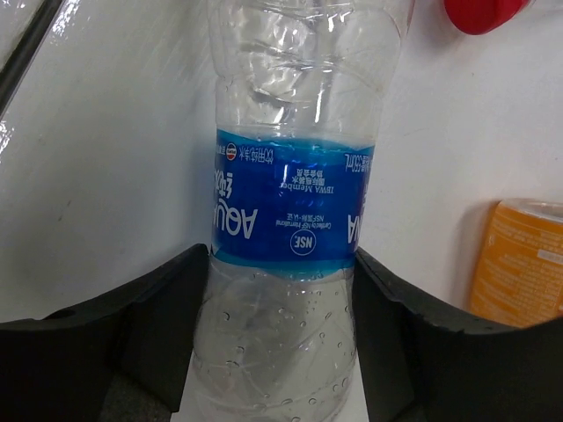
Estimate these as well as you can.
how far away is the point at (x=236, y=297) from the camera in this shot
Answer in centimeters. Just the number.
12.5

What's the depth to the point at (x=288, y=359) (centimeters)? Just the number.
12.7

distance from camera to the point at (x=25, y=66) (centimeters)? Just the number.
12.5

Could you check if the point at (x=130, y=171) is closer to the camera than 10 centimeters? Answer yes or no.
no

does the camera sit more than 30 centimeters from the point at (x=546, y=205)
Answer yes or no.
no

